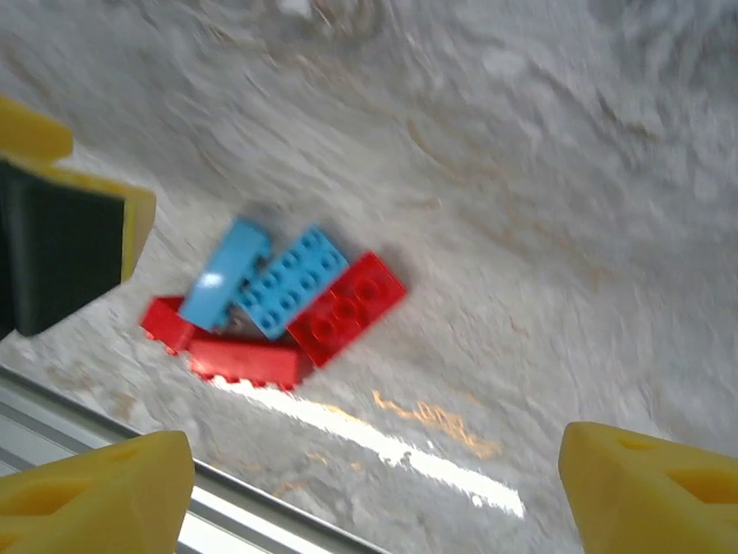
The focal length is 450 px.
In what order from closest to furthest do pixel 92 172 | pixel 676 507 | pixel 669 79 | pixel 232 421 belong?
1. pixel 676 507
2. pixel 669 79
3. pixel 232 421
4. pixel 92 172

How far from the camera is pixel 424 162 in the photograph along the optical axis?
10.22 inches

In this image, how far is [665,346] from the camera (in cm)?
23.3

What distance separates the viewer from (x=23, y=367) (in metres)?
0.310

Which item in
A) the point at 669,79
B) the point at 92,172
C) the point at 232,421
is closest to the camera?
the point at 669,79

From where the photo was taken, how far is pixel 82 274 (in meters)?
0.161

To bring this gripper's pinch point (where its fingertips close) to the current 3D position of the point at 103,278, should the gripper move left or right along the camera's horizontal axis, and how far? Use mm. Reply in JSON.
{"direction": "left", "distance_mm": 102}

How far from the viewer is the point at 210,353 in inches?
9.82

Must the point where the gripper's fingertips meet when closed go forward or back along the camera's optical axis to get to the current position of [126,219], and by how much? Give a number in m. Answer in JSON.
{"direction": "forward", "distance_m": 0.072}

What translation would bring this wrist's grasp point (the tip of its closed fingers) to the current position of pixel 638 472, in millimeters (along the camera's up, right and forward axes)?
(5, 40, -25)

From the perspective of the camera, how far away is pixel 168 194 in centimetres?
29.1

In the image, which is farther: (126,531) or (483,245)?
(483,245)

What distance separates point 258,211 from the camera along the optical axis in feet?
0.914

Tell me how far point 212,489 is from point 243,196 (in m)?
0.187

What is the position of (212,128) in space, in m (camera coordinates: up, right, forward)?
(0.095, -0.101, 0.286)

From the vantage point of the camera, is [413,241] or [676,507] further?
[413,241]

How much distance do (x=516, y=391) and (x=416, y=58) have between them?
0.199 m

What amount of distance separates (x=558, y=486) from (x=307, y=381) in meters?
0.152

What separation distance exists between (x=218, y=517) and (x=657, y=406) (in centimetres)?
26.6

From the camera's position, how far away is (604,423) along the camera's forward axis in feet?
0.782

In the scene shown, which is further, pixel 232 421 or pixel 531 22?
pixel 232 421

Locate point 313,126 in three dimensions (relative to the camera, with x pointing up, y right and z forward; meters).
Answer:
(0.092, -0.035, 0.273)

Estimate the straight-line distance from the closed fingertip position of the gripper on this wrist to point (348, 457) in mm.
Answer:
186

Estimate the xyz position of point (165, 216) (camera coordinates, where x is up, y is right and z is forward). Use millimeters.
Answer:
(40, -133, 291)

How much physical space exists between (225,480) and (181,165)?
0.203 m

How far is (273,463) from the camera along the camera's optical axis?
10.78 inches

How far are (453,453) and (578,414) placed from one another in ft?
0.232
